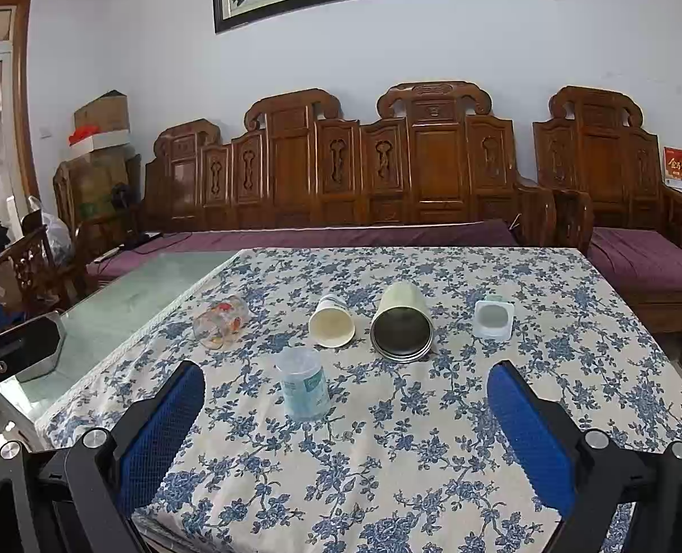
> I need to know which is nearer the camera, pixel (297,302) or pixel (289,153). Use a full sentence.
Checking pixel (297,302) against pixel (289,153), the one with less depth is pixel (297,302).
